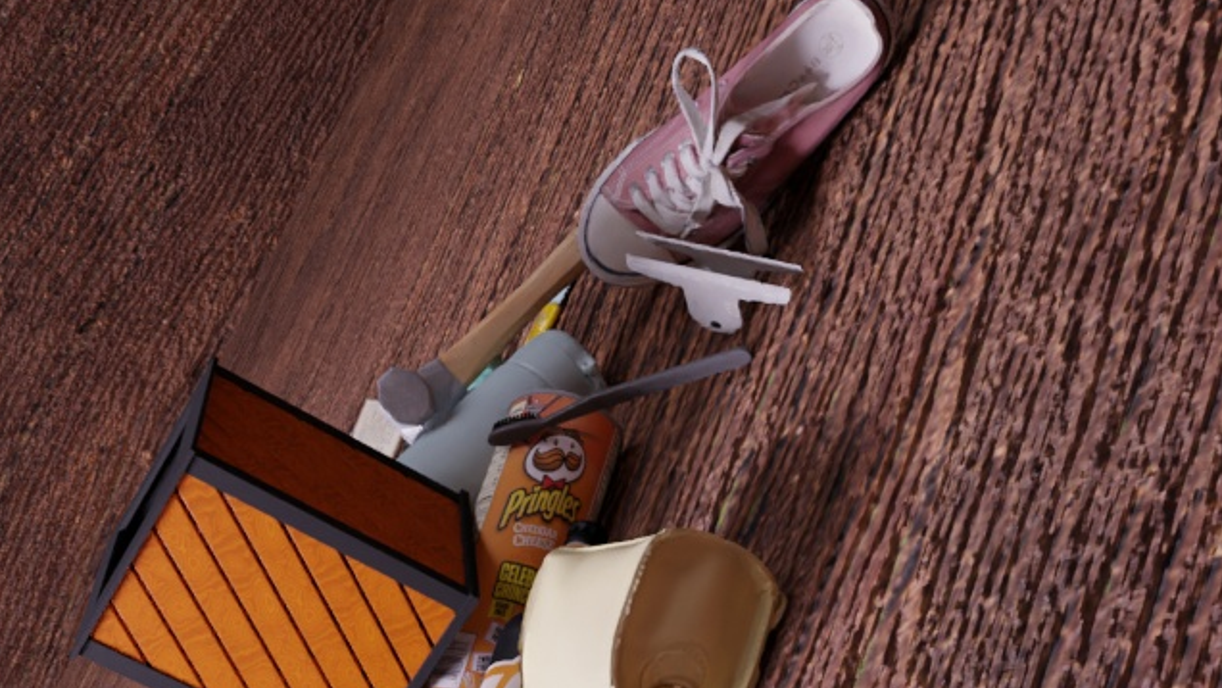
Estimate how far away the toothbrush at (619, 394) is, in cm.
101.8
